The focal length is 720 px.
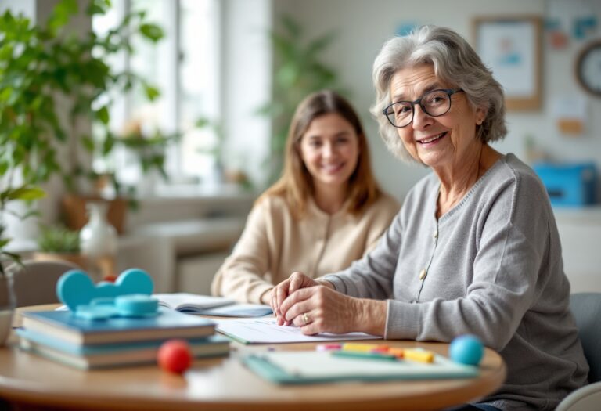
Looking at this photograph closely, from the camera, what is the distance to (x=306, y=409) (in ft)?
3.09

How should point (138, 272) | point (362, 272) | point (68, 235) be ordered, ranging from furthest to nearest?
1. point (68, 235)
2. point (362, 272)
3. point (138, 272)

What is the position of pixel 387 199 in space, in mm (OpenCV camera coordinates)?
(315, -23, 2594)

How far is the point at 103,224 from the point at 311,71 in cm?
264

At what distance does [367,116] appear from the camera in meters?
5.47

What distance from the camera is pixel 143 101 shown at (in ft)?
15.0

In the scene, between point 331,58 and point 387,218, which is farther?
point 331,58

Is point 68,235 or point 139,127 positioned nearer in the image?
point 68,235

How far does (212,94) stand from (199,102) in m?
0.18

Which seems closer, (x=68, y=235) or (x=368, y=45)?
(x=68, y=235)

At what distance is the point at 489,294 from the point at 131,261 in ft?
9.16

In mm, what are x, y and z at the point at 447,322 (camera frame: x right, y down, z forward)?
(274, 218, 1344)

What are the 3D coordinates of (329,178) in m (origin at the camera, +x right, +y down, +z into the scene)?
(0.10, -0.09, 2.56)

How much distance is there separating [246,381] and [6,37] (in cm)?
192

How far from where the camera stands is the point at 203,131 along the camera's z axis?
5.12 m

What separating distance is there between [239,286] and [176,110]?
293cm

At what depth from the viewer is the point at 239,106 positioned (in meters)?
5.42

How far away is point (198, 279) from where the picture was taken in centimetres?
417

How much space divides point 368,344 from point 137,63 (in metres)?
3.64

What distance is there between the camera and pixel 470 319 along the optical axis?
133 cm

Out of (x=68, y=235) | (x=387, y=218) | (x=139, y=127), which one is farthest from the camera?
(x=139, y=127)

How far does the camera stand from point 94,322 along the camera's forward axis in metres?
1.16

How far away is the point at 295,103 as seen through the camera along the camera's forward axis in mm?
5266
